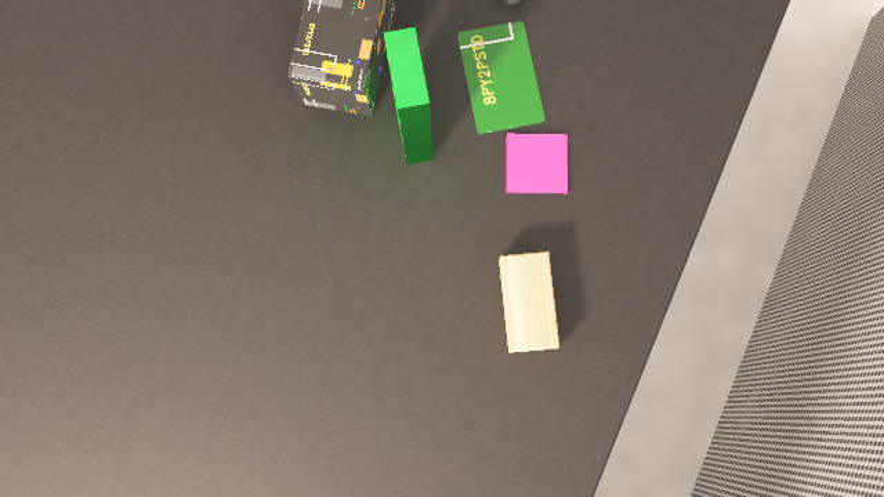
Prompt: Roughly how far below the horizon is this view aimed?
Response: 79 deg

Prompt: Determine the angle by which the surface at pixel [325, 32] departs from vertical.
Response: 90 deg

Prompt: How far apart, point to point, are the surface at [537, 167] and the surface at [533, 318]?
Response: 4.7 in

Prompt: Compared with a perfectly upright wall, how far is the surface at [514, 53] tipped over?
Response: 90 deg

